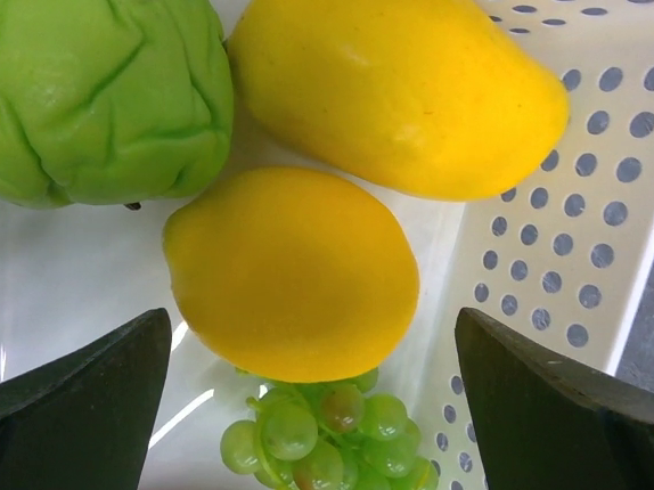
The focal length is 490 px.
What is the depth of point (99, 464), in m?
0.101
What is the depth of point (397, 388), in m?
0.237
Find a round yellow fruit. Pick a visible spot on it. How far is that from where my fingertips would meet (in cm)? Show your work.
Where the fingertips would meet: pixel (312, 322), depth: about 14.9 cm
Round yellow fruit: pixel (288, 254), depth: about 13.1 cm
Forward = object depth - fingertip depth = 13.1 - 14.9 = -1.8 cm
Right of the fingertips: about -0.6 cm
Down from the fingertips: about -2.0 cm
Straight-line distance = sqrt(forward^2 + right^2 + down^2) = sqrt((-1.8)^2 + (-0.6)^2 + (-2.0)^2) = 2.8 cm
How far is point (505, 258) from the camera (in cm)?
20.4
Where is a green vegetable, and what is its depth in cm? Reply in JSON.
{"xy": [81, 89], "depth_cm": 9.4}
